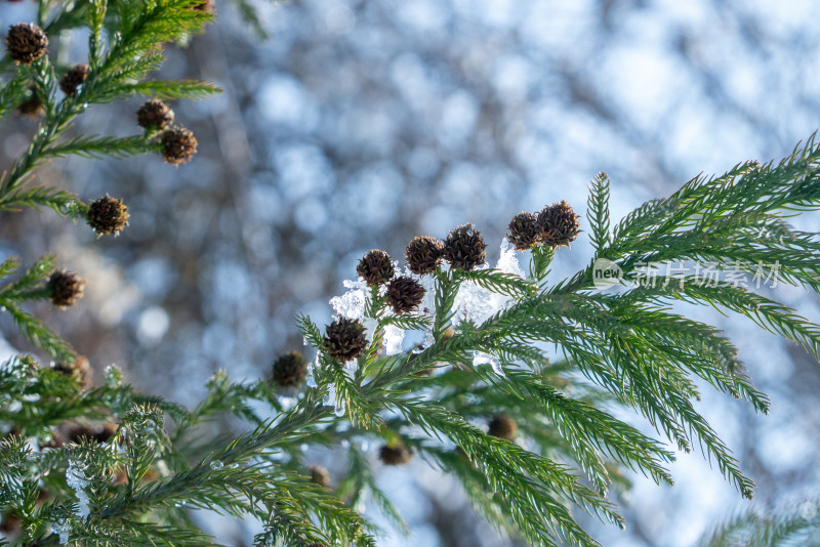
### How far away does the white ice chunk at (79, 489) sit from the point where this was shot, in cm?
That's 35.3 cm.

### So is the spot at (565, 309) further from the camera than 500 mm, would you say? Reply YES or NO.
NO

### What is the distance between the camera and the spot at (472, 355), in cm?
Somewhere near 37.7 cm.

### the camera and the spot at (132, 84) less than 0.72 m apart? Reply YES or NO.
YES

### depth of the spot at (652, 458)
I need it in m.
Estimated at 0.352 m.

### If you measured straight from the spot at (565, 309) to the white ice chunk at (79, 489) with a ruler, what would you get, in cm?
Looks like 22.5 cm.

